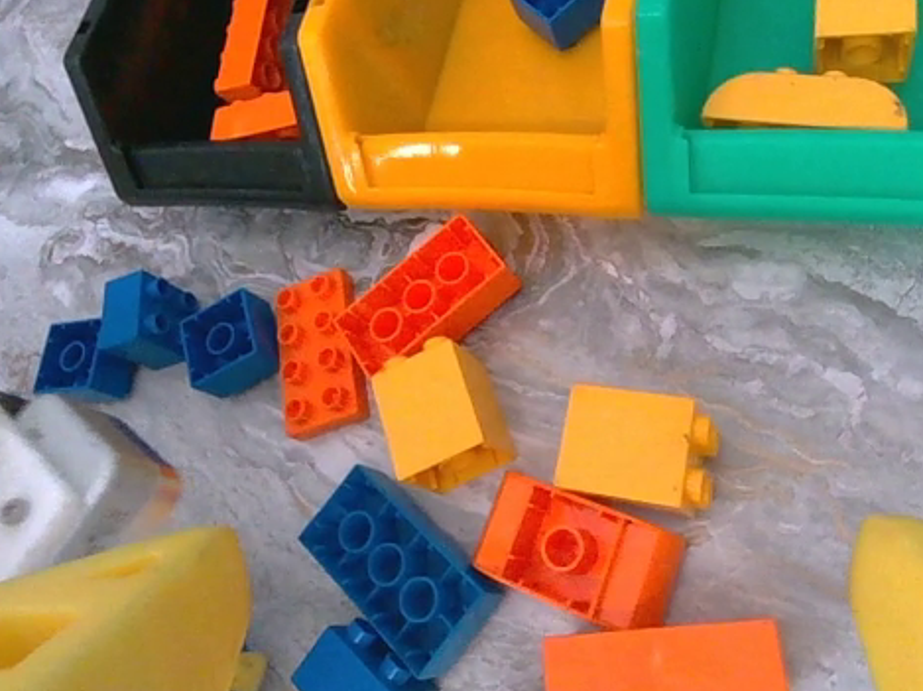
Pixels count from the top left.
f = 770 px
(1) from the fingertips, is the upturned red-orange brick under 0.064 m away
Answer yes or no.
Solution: No.
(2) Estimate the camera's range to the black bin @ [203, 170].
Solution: 0.322 m.
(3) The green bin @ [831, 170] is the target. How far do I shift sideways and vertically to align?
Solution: Right 0.087 m, up 0.001 m.
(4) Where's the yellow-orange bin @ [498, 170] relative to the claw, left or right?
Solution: Left.
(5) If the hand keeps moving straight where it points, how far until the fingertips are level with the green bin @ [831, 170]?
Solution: 0.151 m.
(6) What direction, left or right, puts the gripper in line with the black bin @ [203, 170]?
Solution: Left.
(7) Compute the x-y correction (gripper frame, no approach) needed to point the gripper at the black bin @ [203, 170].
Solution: Left 0.142 m, down 0.028 m.
